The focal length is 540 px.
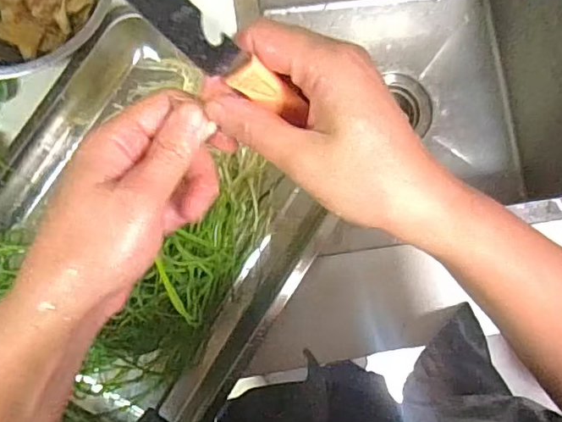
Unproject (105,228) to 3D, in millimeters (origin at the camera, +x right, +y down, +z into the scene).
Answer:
(-77, 9, 252)

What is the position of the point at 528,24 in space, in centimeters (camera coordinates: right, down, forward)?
(33.1, -24.5, 71.2)

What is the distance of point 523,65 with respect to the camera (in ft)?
2.412

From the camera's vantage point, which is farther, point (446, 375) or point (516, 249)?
point (446, 375)

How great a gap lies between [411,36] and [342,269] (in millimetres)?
420

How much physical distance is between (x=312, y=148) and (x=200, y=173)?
0.251 ft

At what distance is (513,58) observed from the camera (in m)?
0.751

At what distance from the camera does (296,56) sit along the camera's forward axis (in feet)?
0.805

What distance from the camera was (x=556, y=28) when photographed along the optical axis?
2.169 feet

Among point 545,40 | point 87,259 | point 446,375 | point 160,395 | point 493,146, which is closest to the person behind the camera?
point 87,259

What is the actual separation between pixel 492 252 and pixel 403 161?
0.063 meters

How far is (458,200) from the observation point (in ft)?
0.817

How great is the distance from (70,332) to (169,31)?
144 mm

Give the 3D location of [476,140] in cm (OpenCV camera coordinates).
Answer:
(29.1, -10.3, 78.7)

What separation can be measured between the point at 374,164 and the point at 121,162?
121 millimetres

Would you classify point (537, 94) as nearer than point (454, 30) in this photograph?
Yes

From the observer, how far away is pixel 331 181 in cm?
24.9

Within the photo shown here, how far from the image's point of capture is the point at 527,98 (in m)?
0.736

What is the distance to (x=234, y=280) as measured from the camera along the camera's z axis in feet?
1.843

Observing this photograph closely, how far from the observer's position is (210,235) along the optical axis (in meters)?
0.517

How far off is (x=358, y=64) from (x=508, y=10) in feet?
2.015

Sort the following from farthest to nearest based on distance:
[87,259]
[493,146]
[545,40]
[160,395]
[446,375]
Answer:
[493,146]
[545,40]
[160,395]
[446,375]
[87,259]

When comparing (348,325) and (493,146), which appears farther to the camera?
(493,146)
